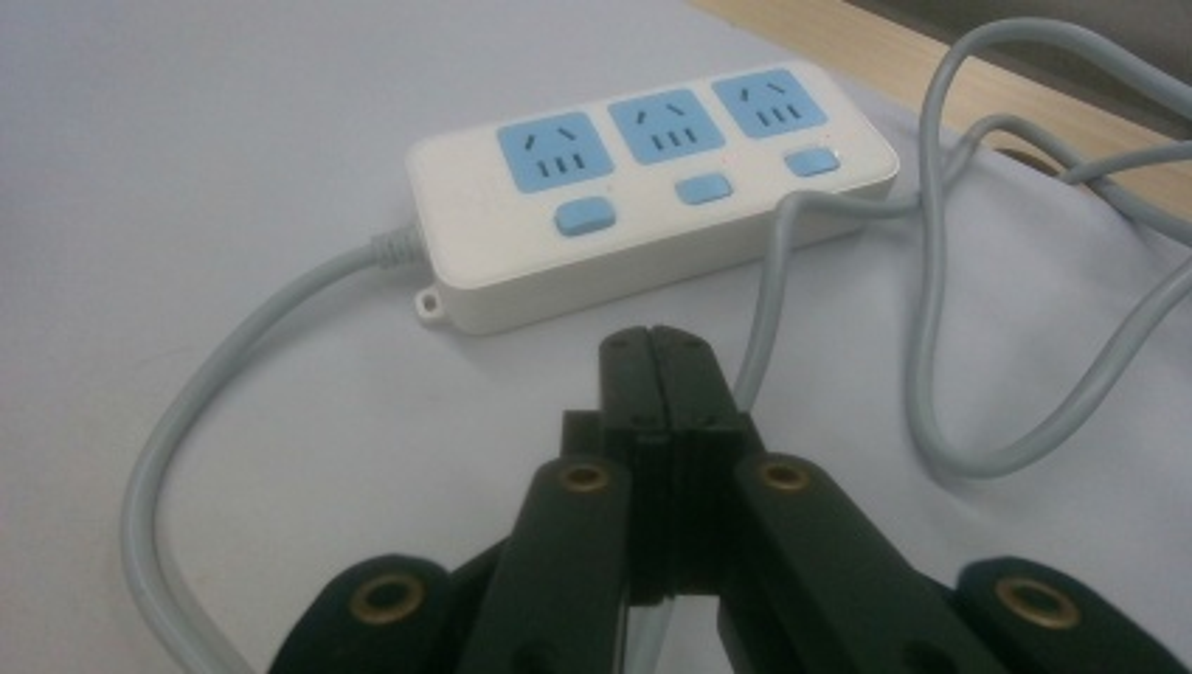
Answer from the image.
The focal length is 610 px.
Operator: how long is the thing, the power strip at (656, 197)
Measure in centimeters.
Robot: 16.6 centimeters, roughly.
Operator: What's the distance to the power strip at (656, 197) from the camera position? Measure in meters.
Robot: Around 0.203 meters.
